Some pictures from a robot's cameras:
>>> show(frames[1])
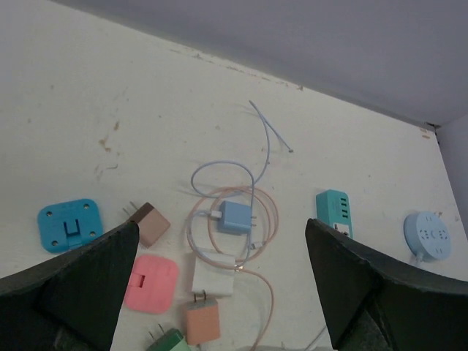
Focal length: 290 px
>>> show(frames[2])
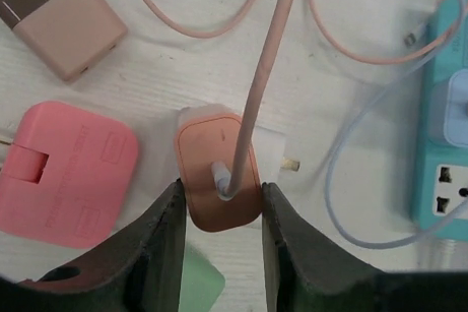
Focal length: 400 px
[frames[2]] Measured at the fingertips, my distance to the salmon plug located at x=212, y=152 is 2 cm.
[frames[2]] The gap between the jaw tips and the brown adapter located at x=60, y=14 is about 11 cm.
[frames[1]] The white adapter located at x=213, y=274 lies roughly 24 cm from the fingertips.
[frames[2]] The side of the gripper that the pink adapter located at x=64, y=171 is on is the left.
